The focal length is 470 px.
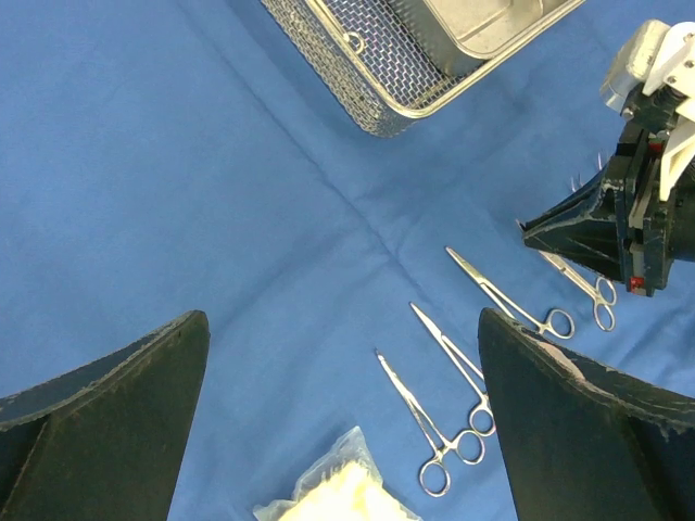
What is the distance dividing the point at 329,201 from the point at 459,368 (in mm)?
171

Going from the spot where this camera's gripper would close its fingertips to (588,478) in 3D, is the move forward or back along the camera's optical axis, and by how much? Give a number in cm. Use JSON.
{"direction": "back", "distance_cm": 6.8}

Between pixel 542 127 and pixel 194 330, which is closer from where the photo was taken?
pixel 194 330

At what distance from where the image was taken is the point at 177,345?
0.120 m

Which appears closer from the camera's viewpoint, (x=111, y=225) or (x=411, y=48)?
(x=111, y=225)

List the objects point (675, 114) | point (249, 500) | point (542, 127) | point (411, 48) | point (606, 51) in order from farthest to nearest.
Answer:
1. point (606, 51)
2. point (542, 127)
3. point (411, 48)
4. point (249, 500)
5. point (675, 114)

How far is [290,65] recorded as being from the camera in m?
0.377

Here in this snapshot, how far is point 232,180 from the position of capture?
35.3 cm

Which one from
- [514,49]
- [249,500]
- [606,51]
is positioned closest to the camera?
[249,500]

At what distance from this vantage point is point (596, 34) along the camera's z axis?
0.469 metres

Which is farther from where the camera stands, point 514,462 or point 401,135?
point 401,135

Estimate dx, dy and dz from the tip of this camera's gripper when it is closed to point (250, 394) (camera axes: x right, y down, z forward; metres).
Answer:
(-0.068, 0.077, 0.186)

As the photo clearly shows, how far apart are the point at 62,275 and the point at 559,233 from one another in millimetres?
346

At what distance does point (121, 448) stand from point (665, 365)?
486 mm

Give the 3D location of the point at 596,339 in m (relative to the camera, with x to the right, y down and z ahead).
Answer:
(0.225, 0.071, 0.421)

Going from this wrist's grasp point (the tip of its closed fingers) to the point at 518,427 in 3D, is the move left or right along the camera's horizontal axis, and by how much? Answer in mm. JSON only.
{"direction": "right", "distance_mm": 44}

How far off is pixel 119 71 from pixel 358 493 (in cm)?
34.9

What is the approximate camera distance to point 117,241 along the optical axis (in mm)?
326

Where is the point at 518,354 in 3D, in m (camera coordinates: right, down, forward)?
(0.041, 0.023, 0.113)

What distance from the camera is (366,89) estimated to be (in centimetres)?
32.9

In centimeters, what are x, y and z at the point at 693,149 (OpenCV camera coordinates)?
(16.4, -5.3, 22.0)

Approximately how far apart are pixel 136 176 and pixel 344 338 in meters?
0.193

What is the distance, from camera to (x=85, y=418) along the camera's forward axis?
0.256ft

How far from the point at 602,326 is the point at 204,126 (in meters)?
0.380

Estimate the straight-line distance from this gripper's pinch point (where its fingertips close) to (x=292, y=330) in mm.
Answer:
207

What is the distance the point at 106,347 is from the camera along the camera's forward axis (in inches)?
12.40

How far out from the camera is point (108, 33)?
34.3 cm
